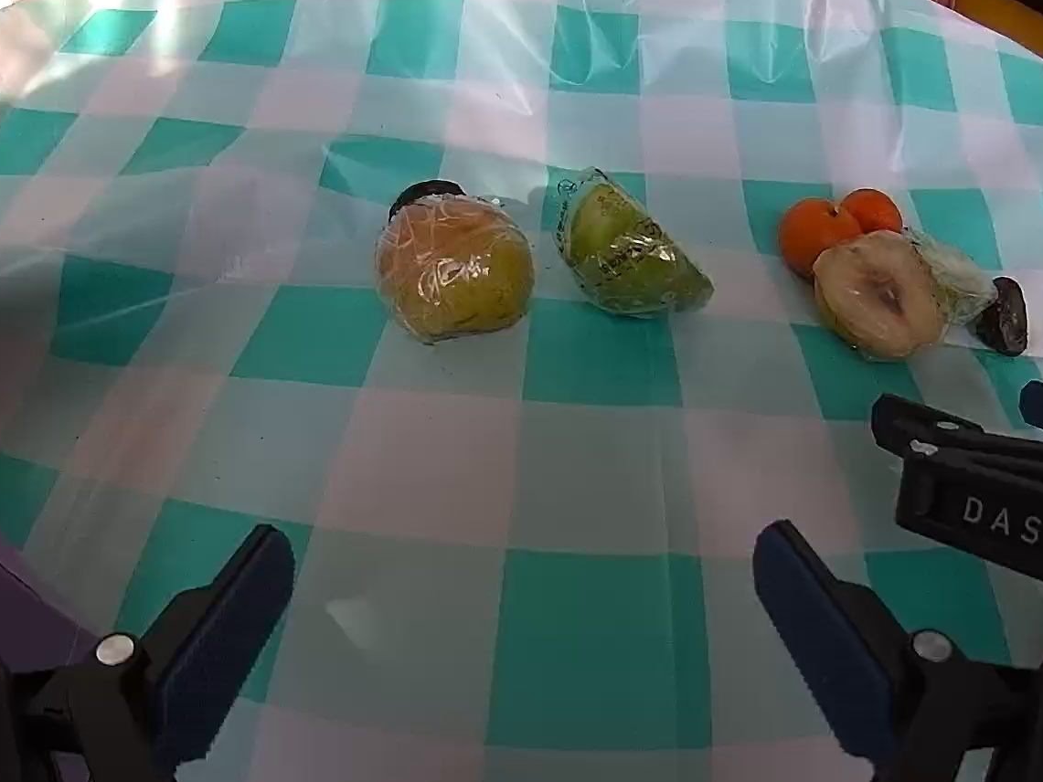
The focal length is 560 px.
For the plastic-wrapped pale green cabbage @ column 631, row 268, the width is 1.4 inches.
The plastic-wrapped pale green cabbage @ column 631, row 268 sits 7.5 inches from the camera.
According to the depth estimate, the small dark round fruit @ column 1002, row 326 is 8.4 inches from the camera.
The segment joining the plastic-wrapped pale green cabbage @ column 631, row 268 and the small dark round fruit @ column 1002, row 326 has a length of 8.3 inches.
